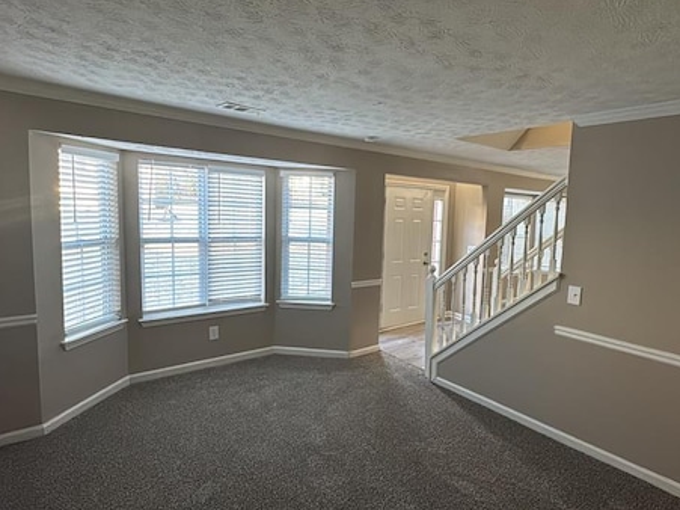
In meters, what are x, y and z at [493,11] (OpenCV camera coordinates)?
(0.50, -0.79, 1.33)

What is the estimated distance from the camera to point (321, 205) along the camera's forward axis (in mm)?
4296

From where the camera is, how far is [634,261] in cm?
239

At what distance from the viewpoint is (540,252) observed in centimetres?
300

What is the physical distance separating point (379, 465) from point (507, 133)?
3.10m

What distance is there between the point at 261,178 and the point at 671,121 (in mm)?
3286

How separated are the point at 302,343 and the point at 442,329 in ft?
4.94

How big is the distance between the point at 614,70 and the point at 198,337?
3.74 meters

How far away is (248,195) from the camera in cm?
417

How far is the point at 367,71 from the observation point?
2.02 m

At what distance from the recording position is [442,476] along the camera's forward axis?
8.09 feet

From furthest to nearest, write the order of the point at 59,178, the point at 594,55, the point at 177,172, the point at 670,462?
1. the point at 177,172
2. the point at 59,178
3. the point at 670,462
4. the point at 594,55

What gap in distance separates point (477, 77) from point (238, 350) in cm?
336

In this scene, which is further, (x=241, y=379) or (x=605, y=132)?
(x=241, y=379)

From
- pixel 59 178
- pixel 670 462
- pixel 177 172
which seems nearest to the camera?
pixel 670 462

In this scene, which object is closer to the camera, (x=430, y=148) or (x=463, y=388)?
(x=463, y=388)

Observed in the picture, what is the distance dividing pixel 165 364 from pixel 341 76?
3.01 metres

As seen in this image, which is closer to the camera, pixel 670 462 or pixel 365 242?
pixel 670 462

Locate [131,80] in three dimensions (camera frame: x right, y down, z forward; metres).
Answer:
(-1.14, -0.97, 2.49)

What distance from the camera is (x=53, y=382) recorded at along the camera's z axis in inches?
120

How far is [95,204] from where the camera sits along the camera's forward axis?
3334 millimetres

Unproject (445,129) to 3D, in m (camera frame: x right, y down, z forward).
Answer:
(0.83, -0.98, 3.22)

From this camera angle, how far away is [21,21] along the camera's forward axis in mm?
1749
